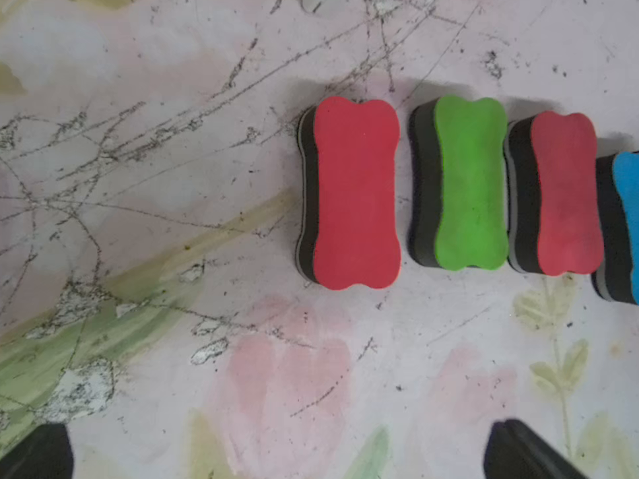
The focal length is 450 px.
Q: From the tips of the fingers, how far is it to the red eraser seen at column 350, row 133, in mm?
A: Around 114 mm to the red eraser seen at column 350, row 133.
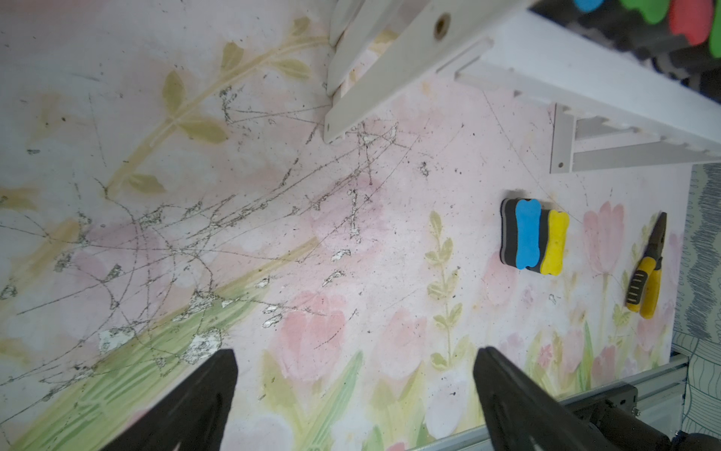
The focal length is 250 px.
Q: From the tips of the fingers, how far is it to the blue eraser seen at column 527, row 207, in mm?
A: Around 265 mm to the blue eraser seen at column 527, row 207.
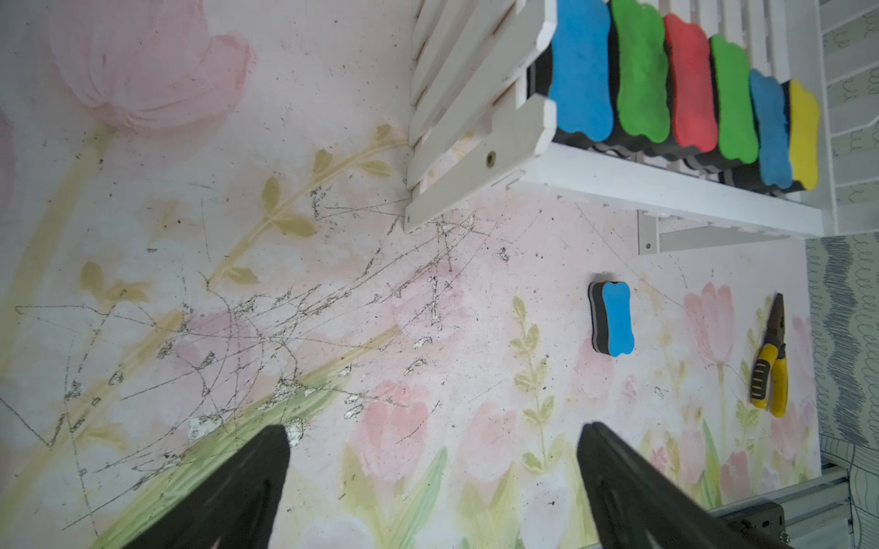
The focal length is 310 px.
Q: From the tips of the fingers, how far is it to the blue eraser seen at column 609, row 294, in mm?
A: Around 288 mm to the blue eraser seen at column 609, row 294.
